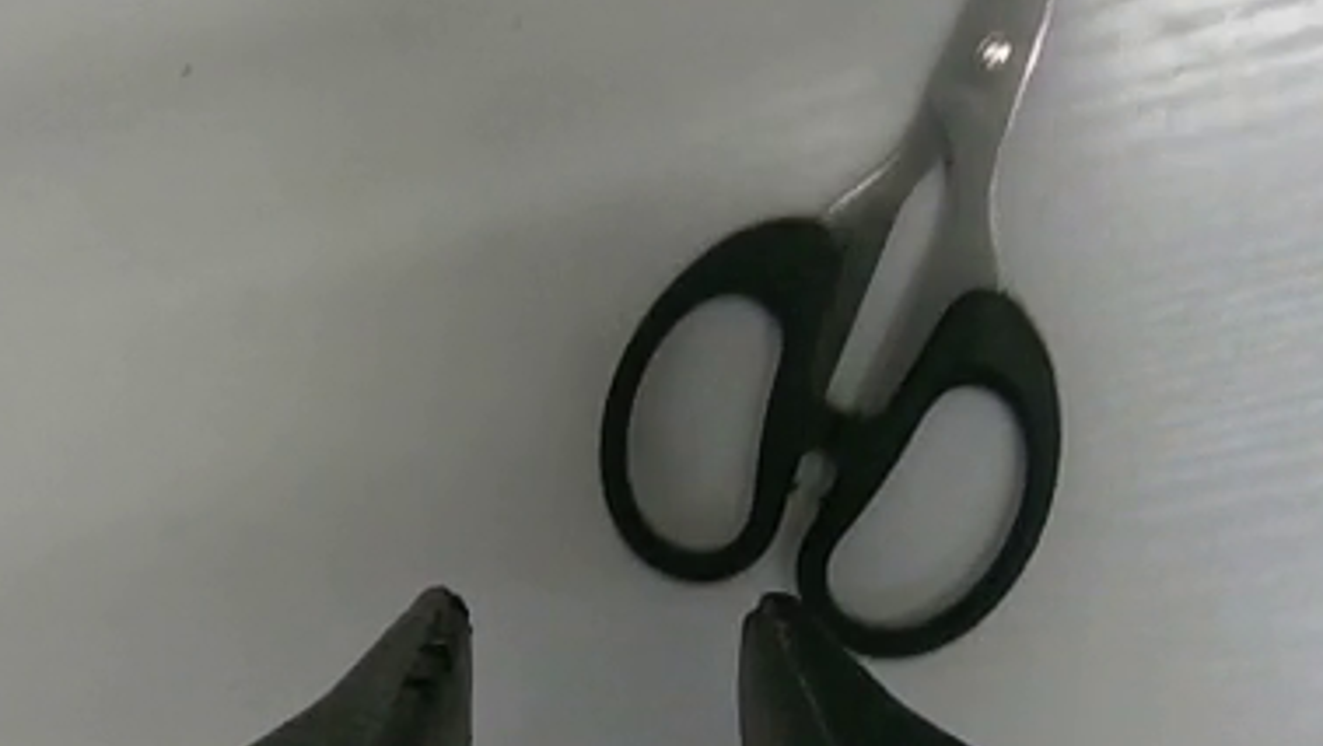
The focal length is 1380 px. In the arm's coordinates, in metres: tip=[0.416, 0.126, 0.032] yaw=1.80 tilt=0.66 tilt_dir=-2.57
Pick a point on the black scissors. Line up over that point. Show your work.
Black scissors: pixel (803, 267)
Where the gripper would land: (686, 509)
Gap right in the picture: about 0.016 m
Gap up in the picture: about 0.033 m
Picture right, in the arm's axes = (cos(yaw), sin(yaw)) = (cos(1.80), sin(1.80)) = (-0.227, 0.974)
Picture up, in the arm's axes = (-sin(yaw), cos(yaw)) = (-0.974, -0.227)
Move = gap right * picture right + gap up * picture up = 0.016 * (-0.227, 0.974) + 0.033 * (-0.974, -0.227) = (-0.036, 0.008) m
Target = tip + move = (0.416, 0.126) + (-0.036, 0.008) = (0.380, 0.134) m
Distance to move = sqrt((-0.036)^2 + 0.008^2) = 0.037 m
Lined up before the move (within 0.02 m)? 0.037 >= 0.02, so no
